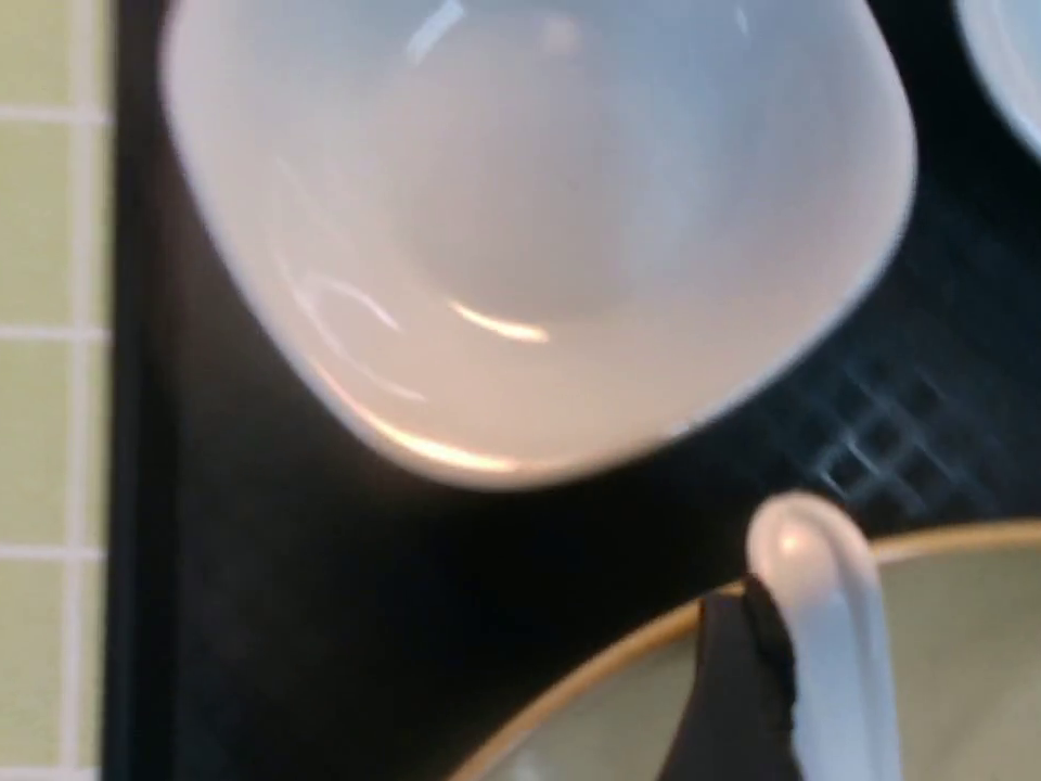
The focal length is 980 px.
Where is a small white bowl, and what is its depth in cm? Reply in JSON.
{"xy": [553, 202], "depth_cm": 21.5}
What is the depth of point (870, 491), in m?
0.21
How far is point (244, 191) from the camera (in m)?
0.20
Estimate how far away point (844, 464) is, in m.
0.21
